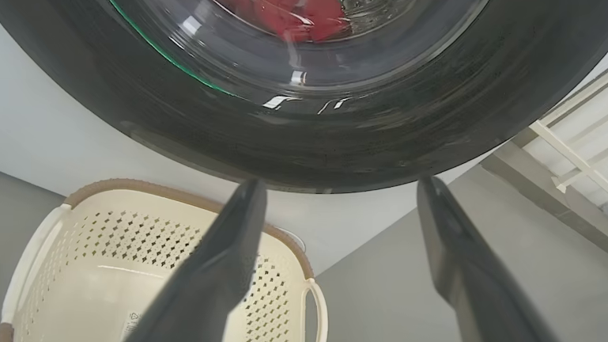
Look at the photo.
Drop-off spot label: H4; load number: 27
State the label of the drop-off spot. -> H4
Measured from the camera, is the surface at (285, 157) farther than the surface at (588, 20)? Format: JSON -> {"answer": true}
Depth estimate for the door at (579, 24), please. Give it in mm. Format: JSON -> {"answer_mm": 256}
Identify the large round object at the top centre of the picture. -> It is the door of a front-loading laundry machine.
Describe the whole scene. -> A gripper with two dark fingers is in front of a white front-loading laundry machine with a round, dark-rimmed door, and something red is visible through the glass. A cream-coloured basket with small holes in its sides sits below the door on the left. The floor is grey, and a pale rack-like frame is at the right edge.
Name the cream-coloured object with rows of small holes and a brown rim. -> A laundry basket
